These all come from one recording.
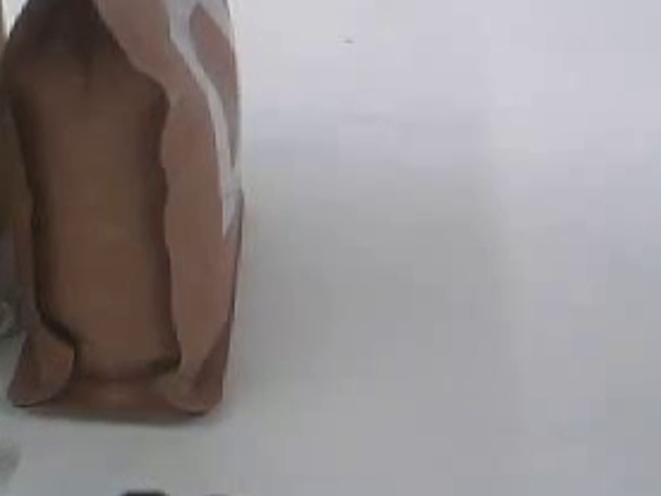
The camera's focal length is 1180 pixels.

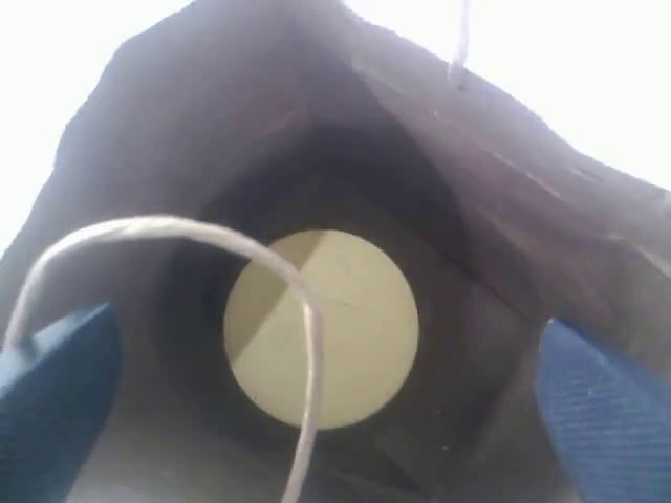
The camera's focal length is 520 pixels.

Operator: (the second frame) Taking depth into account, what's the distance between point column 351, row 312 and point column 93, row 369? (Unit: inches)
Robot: 6.3
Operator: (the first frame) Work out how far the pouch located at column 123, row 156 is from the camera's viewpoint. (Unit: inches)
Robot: 11.8
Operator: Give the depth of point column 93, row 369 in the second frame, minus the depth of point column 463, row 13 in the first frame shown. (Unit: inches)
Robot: -20.6
